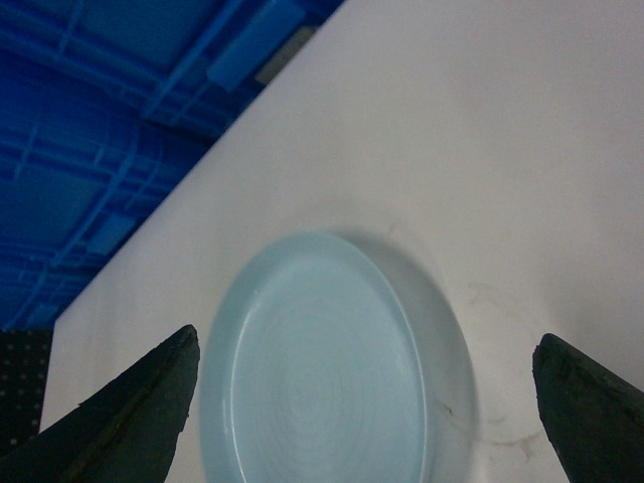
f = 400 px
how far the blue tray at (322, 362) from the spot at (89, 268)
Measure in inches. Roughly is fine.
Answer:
Approx. 22 in
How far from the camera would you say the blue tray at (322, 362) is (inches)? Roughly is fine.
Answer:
Approx. 9 in
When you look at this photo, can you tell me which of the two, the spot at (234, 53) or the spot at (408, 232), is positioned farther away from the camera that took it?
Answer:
The spot at (234, 53)
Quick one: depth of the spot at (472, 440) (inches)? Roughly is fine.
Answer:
Approx. 6 in
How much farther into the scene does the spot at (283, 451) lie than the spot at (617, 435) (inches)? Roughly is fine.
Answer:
Approx. 6 in
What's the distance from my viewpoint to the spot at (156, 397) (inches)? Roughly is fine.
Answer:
Approx. 3 in
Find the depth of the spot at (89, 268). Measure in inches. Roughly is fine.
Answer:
Approx. 25 in
